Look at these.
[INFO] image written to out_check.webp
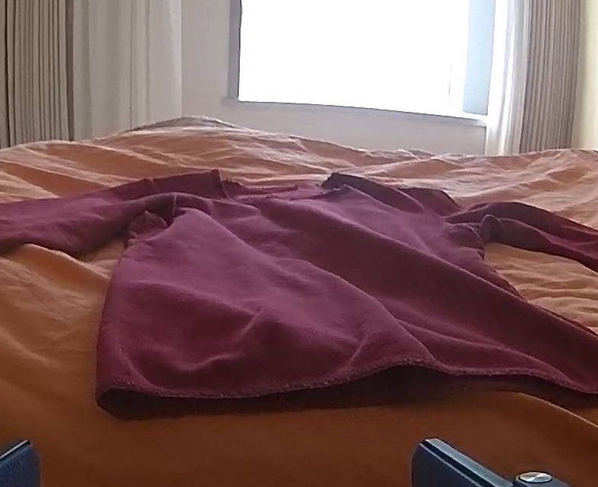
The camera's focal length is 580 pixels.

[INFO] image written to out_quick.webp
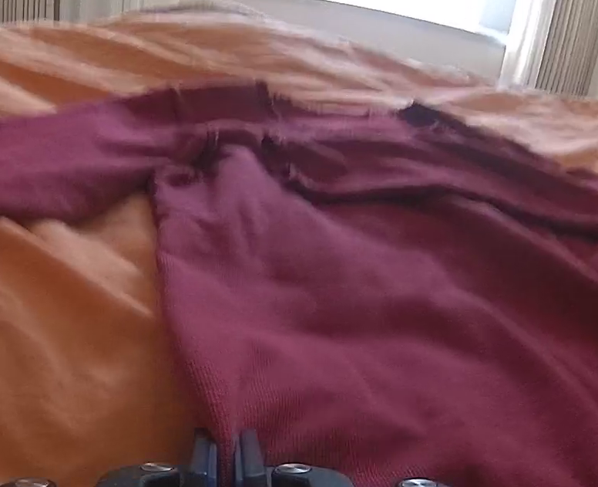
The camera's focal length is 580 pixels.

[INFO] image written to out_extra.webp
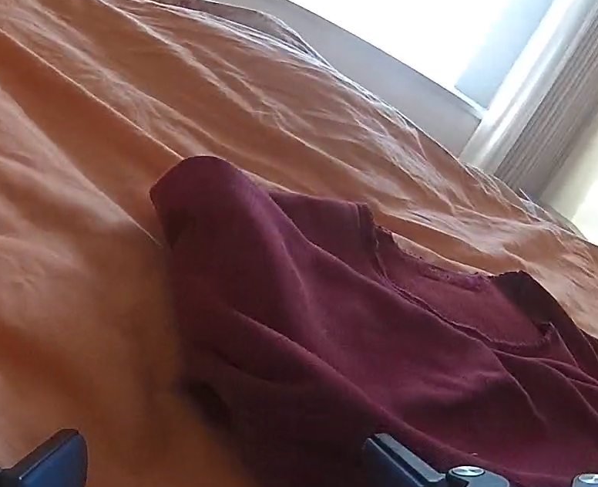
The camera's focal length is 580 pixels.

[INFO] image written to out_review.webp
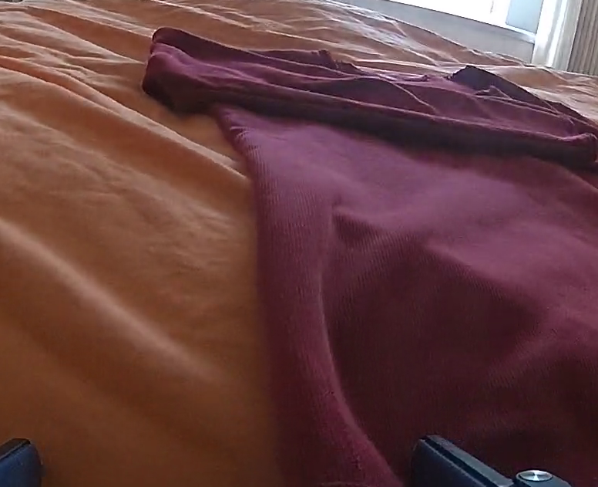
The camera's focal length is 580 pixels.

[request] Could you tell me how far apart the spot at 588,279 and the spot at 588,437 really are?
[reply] 0.09 metres
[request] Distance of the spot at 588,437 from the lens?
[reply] 0.15 metres
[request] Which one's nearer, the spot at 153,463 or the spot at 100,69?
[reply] the spot at 153,463
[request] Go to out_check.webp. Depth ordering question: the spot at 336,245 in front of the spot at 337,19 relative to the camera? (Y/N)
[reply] Y
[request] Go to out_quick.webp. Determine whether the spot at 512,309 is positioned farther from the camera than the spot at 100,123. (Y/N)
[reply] N
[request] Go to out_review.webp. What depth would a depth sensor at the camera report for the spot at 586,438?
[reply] 0.15 metres
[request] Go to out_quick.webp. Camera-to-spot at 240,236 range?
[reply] 0.31 metres
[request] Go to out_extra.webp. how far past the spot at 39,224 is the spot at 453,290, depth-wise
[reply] 0.19 metres
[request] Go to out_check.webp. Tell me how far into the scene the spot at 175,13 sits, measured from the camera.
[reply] 2.71 metres
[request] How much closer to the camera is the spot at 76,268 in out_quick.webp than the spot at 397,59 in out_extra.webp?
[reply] 2.40 metres
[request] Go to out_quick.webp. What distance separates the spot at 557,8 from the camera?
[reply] 2.50 metres
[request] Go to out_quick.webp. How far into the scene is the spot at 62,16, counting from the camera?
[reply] 2.45 metres
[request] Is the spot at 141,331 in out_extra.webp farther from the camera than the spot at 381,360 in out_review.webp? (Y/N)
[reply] Y
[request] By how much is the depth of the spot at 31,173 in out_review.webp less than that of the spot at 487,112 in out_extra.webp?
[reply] 2.64 metres
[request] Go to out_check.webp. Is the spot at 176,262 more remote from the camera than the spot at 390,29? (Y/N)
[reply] N
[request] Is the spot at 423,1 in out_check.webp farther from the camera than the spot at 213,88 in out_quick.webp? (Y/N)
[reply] Y
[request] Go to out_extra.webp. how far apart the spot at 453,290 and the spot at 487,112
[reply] 2.69 metres
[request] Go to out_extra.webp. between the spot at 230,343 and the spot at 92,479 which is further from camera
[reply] the spot at 230,343
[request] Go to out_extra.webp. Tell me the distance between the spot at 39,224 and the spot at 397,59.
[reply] 2.63 metres
